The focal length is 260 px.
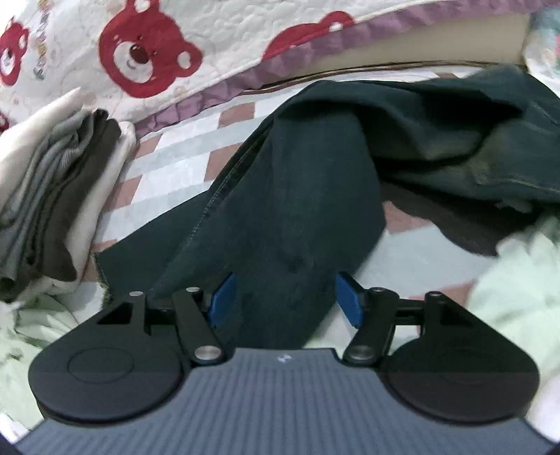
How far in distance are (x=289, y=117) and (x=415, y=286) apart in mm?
183

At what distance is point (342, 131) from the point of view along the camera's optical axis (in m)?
0.21

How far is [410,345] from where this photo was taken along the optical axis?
6.0 centimetres

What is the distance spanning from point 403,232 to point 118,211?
413mm

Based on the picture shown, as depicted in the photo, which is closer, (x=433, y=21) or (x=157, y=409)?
(x=157, y=409)

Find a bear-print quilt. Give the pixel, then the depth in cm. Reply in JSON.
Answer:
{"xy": [146, 63], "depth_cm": 41.9}

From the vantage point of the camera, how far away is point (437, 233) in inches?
8.86

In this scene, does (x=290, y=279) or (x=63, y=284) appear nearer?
(x=290, y=279)

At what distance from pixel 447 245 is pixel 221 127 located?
0.39 meters

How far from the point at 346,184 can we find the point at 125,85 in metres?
0.54

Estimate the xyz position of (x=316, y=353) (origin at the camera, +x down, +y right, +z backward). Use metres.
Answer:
(0.036, 0.008, -0.062)

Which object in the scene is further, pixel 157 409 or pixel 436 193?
pixel 436 193

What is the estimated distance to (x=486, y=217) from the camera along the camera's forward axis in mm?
217

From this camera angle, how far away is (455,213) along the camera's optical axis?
0.757ft

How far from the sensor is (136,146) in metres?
0.49

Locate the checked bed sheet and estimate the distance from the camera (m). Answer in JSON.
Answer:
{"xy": [174, 168], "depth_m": 0.397}

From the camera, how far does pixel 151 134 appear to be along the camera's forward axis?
1.644 ft

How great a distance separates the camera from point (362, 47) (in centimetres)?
41.5

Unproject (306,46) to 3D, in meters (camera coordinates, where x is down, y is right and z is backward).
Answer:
(-0.317, 0.041, -0.413)
